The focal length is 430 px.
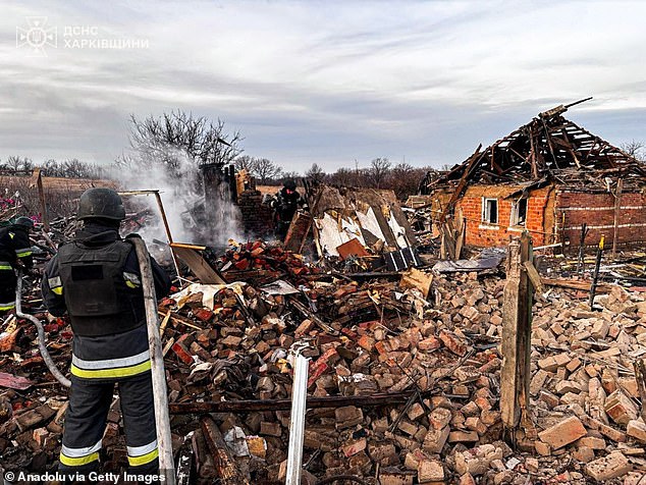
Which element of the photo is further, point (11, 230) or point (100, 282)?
point (11, 230)

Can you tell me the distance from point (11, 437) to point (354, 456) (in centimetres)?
308

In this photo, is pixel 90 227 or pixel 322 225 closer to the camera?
pixel 90 227

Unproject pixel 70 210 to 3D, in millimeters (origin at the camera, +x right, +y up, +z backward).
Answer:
(-12425, 1581, -21156)

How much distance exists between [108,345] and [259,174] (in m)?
48.3

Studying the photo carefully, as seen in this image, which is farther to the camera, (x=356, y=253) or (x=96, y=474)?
(x=356, y=253)

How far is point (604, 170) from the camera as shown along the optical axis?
584 inches

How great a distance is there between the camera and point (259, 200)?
523 inches

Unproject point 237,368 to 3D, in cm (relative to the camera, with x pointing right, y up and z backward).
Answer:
(-97, -144, -492)

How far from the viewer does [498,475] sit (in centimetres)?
337

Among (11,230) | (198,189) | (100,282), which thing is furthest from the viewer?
(198,189)

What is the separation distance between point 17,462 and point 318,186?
30.2ft

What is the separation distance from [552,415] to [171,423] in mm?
3535

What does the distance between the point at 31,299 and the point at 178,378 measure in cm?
502

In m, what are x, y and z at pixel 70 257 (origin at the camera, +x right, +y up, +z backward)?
(-1.78, -0.10, -3.03)

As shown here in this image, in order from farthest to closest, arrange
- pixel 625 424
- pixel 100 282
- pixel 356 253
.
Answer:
pixel 356 253 > pixel 625 424 > pixel 100 282

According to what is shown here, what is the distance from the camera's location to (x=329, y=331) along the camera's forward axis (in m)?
6.45

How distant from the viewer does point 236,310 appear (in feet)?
21.8

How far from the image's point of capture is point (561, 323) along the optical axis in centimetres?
662

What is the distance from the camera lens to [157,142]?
24.5 m

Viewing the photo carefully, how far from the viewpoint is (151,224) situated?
12.3 metres

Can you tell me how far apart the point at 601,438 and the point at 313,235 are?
839 cm

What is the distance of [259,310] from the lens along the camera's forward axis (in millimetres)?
6711
